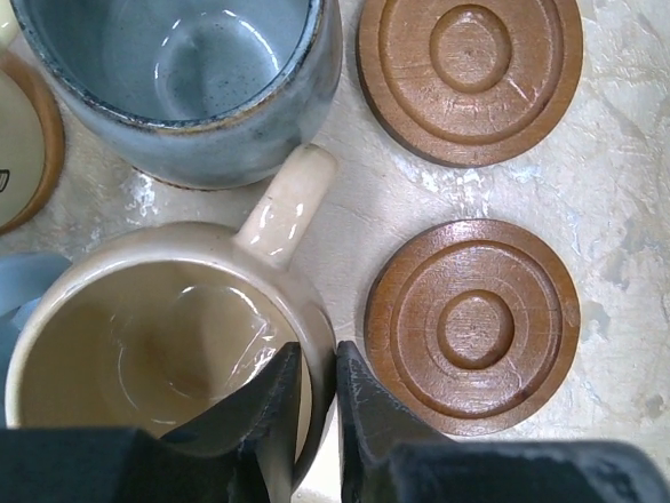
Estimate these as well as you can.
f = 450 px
If this photo were flipped top to bottom, which half would the dark grey-blue cup at 190,80 appear in, right or left?
=> left
For a person standing where the camera is and facing the same way, which hand, left or right, is nearer to the tan cup at 145,330?
=> left
If the photo were rotated 180 degrees, which side would the dark grey-blue cup at 190,80 end up on, right or left?
=> right
If the image were mirrored left to right before planning, on which side, left or right, would the tan cup at 145,330 appear?
=> right
